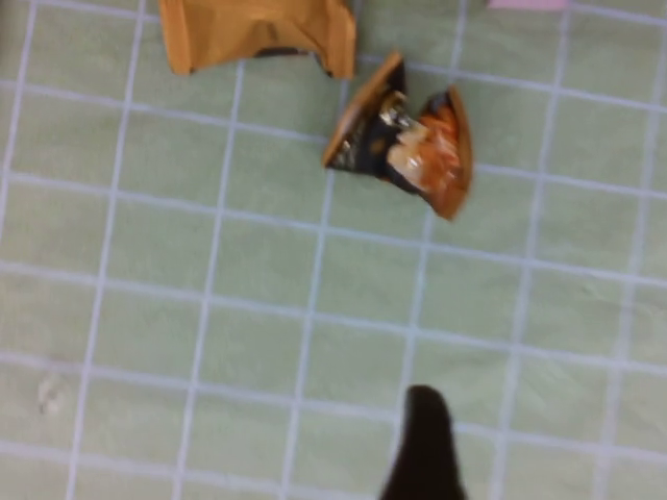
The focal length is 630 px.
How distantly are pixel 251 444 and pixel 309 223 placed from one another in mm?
109

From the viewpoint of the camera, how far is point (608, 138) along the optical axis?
0.309 meters

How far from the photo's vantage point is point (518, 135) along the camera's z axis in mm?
307

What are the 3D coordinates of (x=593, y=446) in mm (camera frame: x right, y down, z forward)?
(126, 88, 306)

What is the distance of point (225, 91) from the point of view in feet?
0.989

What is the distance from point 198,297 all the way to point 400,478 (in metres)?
0.227

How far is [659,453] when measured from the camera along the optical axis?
1.007 ft

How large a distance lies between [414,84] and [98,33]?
0.494ft

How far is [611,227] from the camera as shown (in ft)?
1.009

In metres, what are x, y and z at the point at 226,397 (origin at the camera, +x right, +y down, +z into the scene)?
(-0.050, 0.063, 0.300)

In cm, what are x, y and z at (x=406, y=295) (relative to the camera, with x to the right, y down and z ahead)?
(3.6, 1.5, 30.3)

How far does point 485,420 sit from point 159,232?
179 mm

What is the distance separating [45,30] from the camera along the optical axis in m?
0.298

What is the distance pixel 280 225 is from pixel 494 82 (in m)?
0.124

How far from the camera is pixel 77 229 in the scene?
0.976 ft

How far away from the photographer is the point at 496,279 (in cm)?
30.5

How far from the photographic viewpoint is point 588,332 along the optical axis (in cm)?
30.6

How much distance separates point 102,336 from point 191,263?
5.4cm
